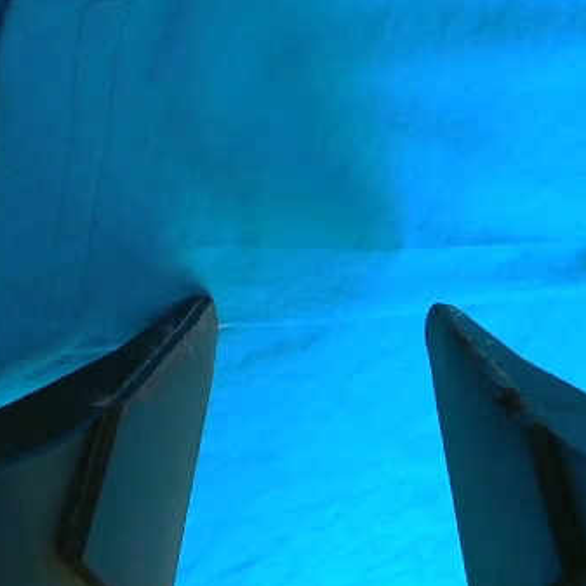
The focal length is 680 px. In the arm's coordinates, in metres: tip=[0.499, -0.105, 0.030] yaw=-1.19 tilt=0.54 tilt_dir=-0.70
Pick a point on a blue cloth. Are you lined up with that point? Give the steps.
Blue cloth: at (338, 68)
Where the gripper would land: (293, 280)
Gap right in the image: about 0.011 m
Gap up in the image: about 0.051 m
Image right, in the arm's axes = (cos(yaw), sin(yaw)) = (cos(-1.19), sin(-1.19)) = (0.372, -0.928)
Image up, in the arm's axes = (-sin(yaw), cos(yaw)) = (0.928, 0.372)
Move = gap right * image right + gap up * image up = 0.011 * (0.372, -0.928) + 0.051 * (0.928, 0.372) = (0.051, 0.009) m
Goal = tip + move = (0.499, -0.105) + (0.051, 0.009) = (0.550, -0.096) m
Distance to move = sqrt(0.051^2 + 0.009^2) = 0.052 m
Lined up (within 0.02 m)? 0.052 >= 0.02, so no
